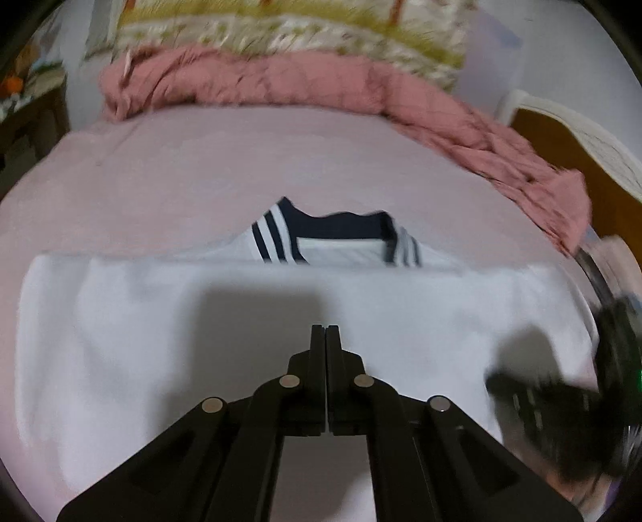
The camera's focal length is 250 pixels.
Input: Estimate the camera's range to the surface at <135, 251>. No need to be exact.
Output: ~19 centimeters
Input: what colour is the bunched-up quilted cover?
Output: it's a dusty, reddish pink.
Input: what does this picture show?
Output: a dark gripper is pointed at a bed with a white cloth laid over a garment that has a dark, striped collar.
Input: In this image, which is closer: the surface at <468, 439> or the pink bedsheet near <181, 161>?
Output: The surface at <468, 439>
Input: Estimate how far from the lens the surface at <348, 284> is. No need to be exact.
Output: ~18 centimeters
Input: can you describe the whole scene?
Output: a bed is seen from above, with a white cloth spread over a garment whose navy and white striped collar pokes out. a bunched-up quilted cover lies across the far part of the bed, with patterned fabric behind it. black gripper fingers reach in from the bottom, and another dark device is blurry at the right.
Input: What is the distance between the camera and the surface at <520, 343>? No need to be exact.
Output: ~18 centimeters
